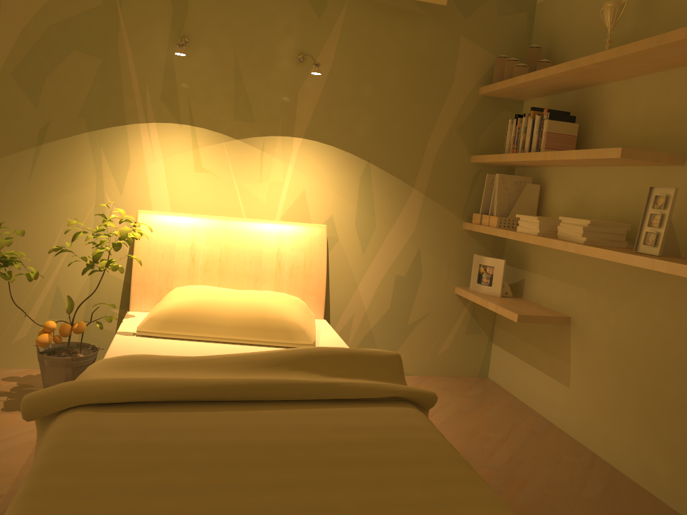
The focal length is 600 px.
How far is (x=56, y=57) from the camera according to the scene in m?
3.01

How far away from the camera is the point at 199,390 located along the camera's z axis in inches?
70.9

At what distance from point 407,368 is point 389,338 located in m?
0.23

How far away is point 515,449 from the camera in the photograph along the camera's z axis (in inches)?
109

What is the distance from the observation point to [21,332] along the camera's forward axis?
3.15m

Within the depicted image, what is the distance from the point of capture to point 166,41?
3117mm

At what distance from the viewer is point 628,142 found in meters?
2.72

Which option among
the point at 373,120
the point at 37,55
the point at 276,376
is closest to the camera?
the point at 276,376

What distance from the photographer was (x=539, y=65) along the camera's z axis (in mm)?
3233

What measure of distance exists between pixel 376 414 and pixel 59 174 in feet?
7.16

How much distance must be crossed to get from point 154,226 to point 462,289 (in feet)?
5.91

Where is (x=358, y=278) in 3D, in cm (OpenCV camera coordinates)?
(9, 13, 354)

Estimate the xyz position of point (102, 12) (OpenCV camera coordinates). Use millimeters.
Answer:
(-1219, -1239, 3029)

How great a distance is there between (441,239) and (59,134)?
218 cm

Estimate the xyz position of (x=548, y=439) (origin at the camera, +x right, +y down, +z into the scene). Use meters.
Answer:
(1.00, 0.89, 2.91)

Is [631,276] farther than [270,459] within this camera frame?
Yes

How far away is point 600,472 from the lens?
2610 millimetres

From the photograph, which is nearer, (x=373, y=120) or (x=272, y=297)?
(x=272, y=297)

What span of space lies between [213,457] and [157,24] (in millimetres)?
2426

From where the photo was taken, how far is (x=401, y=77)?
11.3 ft

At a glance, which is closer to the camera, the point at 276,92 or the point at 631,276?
the point at 631,276

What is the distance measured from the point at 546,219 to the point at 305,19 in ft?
5.48

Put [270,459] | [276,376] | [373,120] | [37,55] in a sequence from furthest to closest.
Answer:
1. [373,120]
2. [37,55]
3. [276,376]
4. [270,459]
